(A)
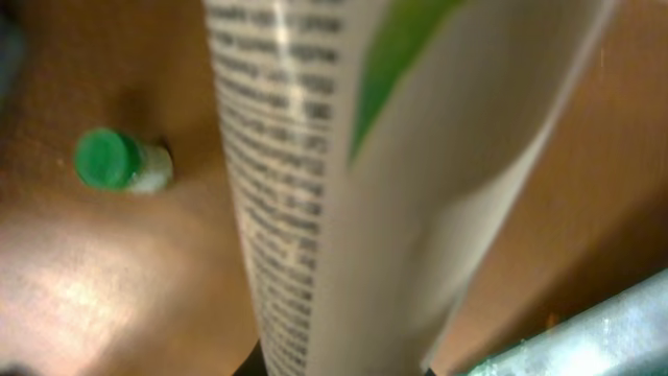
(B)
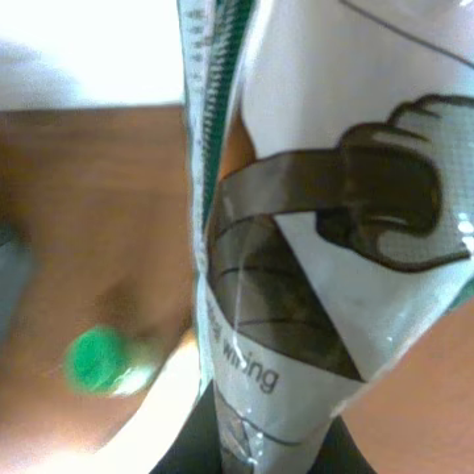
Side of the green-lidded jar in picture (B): left.
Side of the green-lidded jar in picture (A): left.
